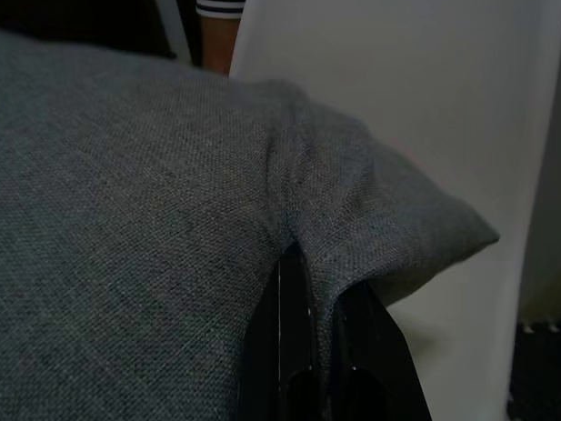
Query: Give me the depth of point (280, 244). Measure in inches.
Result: 4.0 in.
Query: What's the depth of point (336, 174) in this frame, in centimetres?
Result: 11.6 cm.
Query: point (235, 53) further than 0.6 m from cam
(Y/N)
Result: N.
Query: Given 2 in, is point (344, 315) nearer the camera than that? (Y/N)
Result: N.
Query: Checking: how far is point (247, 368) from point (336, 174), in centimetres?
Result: 6.8 cm.
